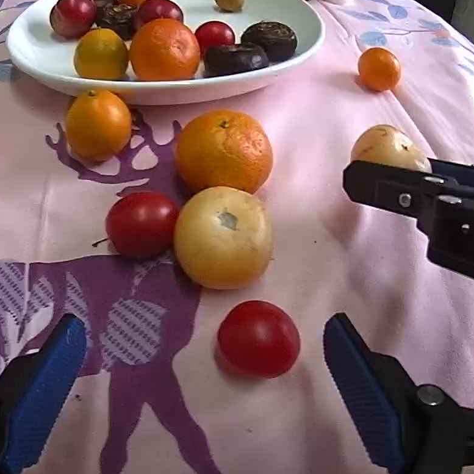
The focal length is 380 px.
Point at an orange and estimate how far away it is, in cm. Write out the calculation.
Position in the image: (224, 147)
Edge pixels: (176, 148), (272, 152)
Apparent size = sqrt((272 - 176)^2 + (152 - 148)^2) = 96 px
Physical size: about 4.5 cm
Depth = focal length * physical size / apparent size = 380 * 4.5 / 96 = 17.8 cm
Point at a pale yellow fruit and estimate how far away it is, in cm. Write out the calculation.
Position in the image: (224, 241)
Edge pixels: (223, 186), (223, 289)
Apparent size = 289 - 186 = 103 px
Physical size: about 4.2 cm
Depth = focal length * physical size / apparent size = 380 * 4.2 / 103 = 15.5 cm
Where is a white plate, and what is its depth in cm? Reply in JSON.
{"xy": [38, 50], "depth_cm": 26.0}
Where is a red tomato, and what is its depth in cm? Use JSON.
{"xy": [258, 337], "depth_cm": 12.8}
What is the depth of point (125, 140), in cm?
19.5
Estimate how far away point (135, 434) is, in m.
0.124
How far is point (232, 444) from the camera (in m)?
0.123
